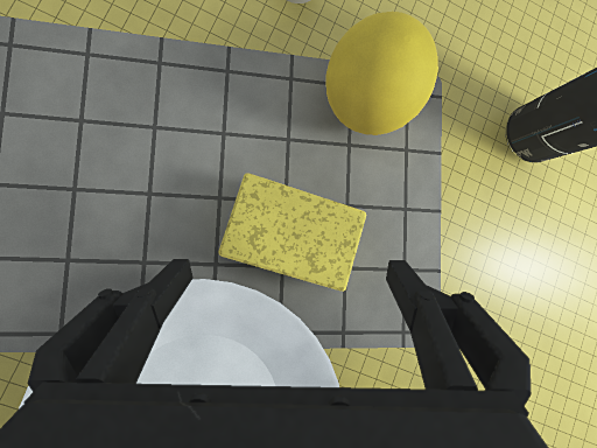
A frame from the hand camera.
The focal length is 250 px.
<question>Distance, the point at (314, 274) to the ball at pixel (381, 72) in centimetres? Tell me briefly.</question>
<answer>Best guess: 12.7 cm.</answer>
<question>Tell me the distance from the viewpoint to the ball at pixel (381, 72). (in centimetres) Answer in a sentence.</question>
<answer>It's roughly 14.4 cm from the lens.</answer>
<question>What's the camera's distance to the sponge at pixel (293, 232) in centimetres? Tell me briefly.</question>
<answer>16.7 cm or so.</answer>
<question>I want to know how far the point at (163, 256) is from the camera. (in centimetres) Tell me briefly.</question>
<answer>Depth: 18.6 cm.</answer>
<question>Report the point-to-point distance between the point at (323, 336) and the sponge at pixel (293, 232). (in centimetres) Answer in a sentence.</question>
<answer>It's about 9.0 cm.</answer>
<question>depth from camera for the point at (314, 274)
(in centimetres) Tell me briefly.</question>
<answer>Depth: 16.8 cm.</answer>
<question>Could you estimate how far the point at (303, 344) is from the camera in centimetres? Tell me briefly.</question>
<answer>Somewhere near 17.5 cm.</answer>
